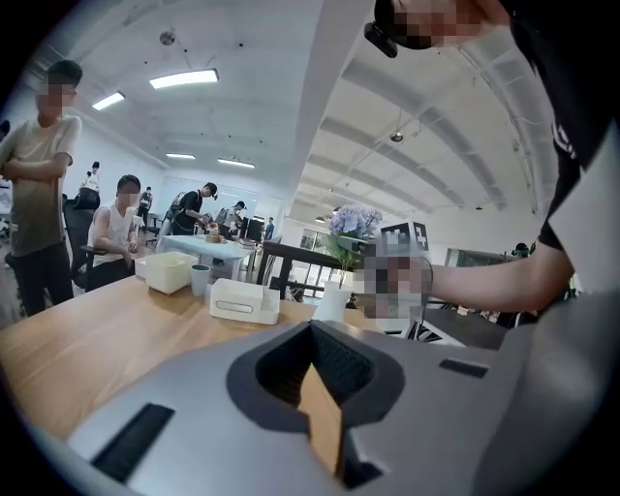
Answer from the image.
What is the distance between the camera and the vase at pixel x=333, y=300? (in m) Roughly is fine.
0.4 meters
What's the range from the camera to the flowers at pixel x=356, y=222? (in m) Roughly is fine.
0.3 meters
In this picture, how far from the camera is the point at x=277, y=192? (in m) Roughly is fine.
5.2 meters
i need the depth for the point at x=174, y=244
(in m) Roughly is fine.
1.3 meters
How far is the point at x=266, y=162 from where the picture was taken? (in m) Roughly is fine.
4.8 meters
